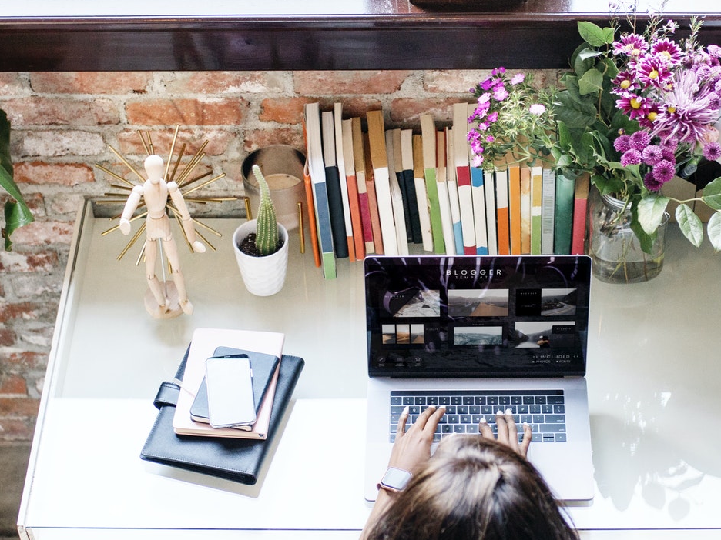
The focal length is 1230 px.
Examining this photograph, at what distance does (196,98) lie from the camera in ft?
7.54

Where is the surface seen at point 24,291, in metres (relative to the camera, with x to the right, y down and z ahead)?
(-0.71, 0.05, 2.69)

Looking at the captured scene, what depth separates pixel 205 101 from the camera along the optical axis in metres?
2.30

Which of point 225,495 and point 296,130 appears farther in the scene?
point 296,130

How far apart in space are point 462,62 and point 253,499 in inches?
32.3

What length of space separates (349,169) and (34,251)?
778 mm

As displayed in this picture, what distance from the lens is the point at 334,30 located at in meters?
2.11

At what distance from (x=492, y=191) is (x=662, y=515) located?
0.65 metres

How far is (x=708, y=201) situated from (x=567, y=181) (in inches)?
11.7

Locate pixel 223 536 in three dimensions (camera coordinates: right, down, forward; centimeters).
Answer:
(-21, 41, 189)

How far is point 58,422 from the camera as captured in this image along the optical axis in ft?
6.81

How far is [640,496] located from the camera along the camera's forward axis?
6.20 feet

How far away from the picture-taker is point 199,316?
224 centimetres

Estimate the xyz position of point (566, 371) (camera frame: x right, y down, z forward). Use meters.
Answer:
(0.35, 0.17, 2.04)

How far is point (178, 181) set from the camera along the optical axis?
7.17 feet

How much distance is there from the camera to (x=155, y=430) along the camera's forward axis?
2.03 metres

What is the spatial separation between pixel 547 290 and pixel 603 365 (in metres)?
0.22

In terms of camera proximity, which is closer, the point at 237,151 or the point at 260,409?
the point at 260,409

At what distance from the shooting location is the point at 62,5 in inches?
85.8

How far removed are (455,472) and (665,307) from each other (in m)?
0.80
